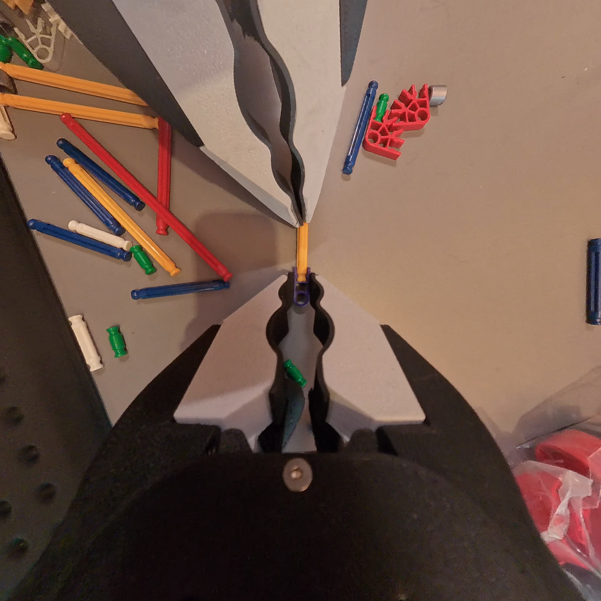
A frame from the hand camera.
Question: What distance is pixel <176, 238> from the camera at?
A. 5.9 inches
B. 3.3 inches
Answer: A

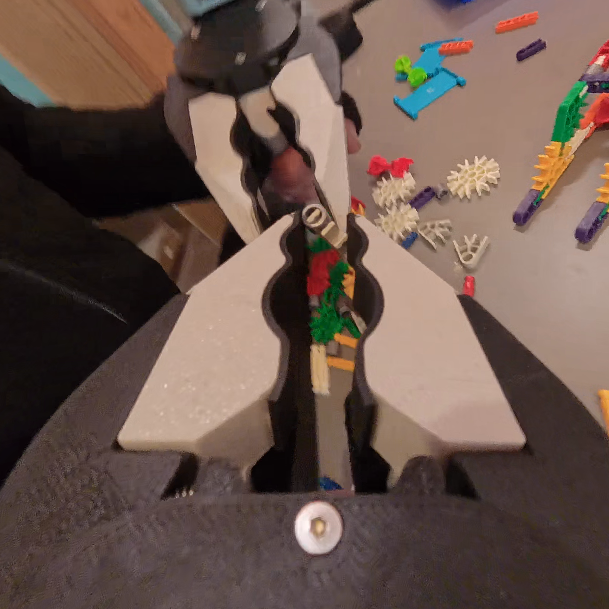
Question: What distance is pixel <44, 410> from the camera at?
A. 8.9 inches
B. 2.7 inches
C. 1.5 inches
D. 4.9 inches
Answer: A

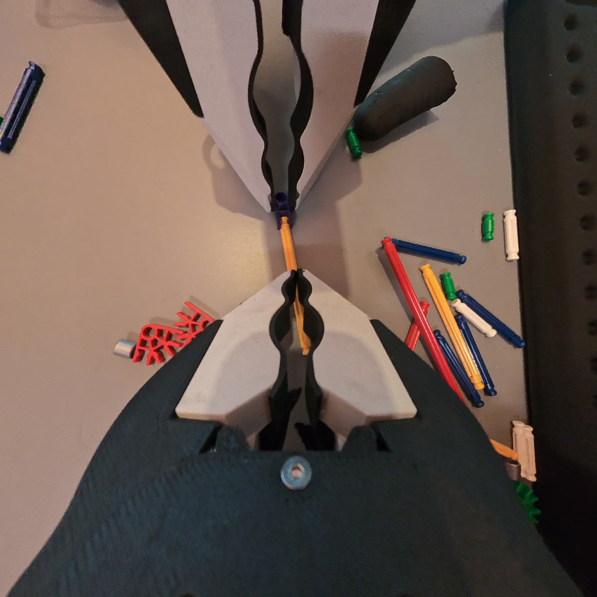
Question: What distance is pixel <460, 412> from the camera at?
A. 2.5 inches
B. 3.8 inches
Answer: A

